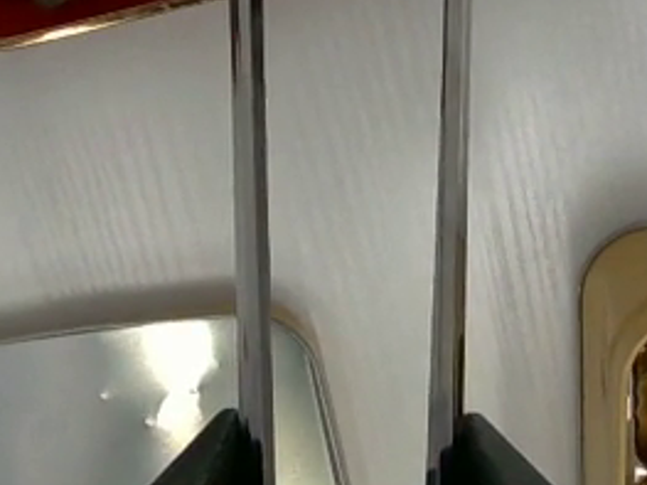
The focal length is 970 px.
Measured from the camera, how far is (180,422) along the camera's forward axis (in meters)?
0.302

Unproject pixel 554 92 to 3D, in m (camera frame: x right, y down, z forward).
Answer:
(0.061, -0.039, 0.256)

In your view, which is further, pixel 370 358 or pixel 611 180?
pixel 370 358

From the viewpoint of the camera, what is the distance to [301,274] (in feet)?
0.922

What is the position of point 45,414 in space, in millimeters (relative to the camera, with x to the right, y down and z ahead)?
(-88, 55, 306)

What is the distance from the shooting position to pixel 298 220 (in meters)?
0.275

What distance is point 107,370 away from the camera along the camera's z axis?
0.977 feet

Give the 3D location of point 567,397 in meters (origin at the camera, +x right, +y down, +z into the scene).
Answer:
(0.074, 0.047, 0.287)

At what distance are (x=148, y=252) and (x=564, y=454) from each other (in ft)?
0.461

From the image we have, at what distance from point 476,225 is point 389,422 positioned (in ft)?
0.226

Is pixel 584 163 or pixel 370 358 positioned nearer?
pixel 584 163

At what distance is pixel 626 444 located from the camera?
22.7cm

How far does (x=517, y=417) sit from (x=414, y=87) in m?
0.105

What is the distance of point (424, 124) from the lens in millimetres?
262

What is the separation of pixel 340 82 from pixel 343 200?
3.3 cm

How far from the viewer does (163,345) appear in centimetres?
29.3

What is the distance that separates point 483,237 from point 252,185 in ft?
0.217

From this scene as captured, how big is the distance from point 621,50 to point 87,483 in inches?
8.27

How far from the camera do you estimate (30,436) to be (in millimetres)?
309

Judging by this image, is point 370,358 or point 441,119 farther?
point 370,358

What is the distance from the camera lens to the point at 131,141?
0.272 meters
